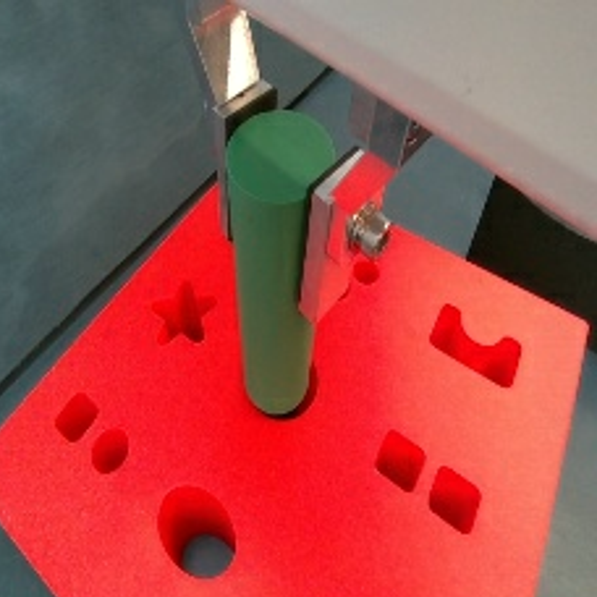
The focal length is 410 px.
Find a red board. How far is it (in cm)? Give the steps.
Location: (111, 498)
Edges: (25, 400), (550, 510)
Apparent span = √((550 - 25)² + (510 - 400)²) = 536 px
Real span ≈ 24.9 cm
Distance = focal length × real span / apparent span = 410 × 24.9 / 536 = 19.0 cm
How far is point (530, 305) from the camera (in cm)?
22.2
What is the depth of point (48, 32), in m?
0.29
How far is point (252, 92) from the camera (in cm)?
13.0
